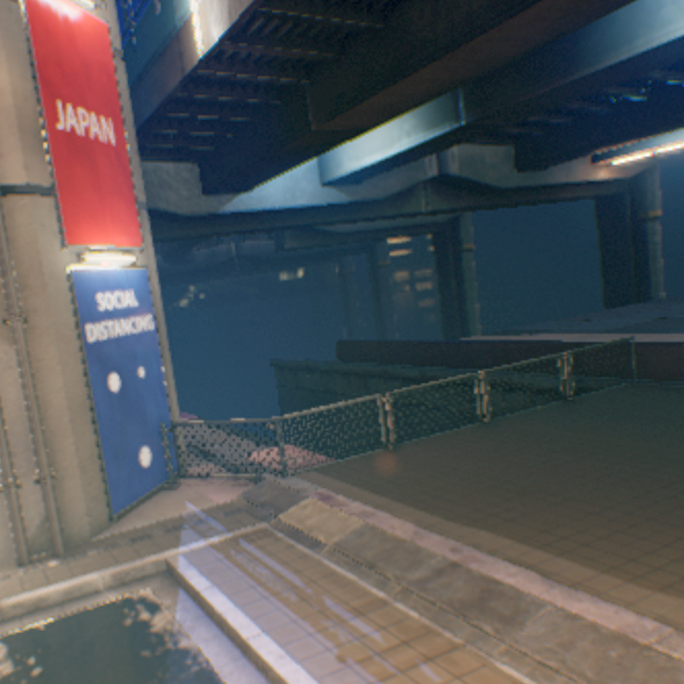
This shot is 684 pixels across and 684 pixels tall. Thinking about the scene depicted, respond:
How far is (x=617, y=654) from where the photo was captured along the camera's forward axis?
5910 millimetres

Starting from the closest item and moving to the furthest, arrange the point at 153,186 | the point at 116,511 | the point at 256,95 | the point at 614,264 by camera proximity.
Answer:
1. the point at 116,511
2. the point at 256,95
3. the point at 153,186
4. the point at 614,264

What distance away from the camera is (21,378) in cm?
946

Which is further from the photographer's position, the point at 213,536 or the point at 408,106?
the point at 408,106

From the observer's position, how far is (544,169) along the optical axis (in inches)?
1416

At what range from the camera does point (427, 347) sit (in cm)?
2404

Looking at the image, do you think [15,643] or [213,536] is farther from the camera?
[213,536]

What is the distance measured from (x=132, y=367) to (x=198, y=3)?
29.6 ft

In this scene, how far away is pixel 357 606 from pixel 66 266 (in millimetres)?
7107

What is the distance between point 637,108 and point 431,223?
22860 mm

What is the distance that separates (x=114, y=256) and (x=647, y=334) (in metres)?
20.7

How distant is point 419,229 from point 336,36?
1443 inches

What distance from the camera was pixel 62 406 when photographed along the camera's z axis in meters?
10.1

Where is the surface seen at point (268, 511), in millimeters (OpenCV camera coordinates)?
(-1261, 2836, 10698)

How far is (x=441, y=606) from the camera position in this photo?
7.15 metres

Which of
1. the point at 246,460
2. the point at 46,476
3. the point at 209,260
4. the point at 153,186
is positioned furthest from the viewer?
the point at 209,260

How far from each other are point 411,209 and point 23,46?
80.7 feet

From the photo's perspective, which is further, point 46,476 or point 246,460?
point 246,460

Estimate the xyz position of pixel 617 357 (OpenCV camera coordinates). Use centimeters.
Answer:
(679, 47, 1795)

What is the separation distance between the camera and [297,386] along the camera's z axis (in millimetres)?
32275

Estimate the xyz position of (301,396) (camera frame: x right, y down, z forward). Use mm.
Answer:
(-2153, 2747, 32120)

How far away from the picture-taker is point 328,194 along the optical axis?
29059mm

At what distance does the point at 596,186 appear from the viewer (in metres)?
40.2
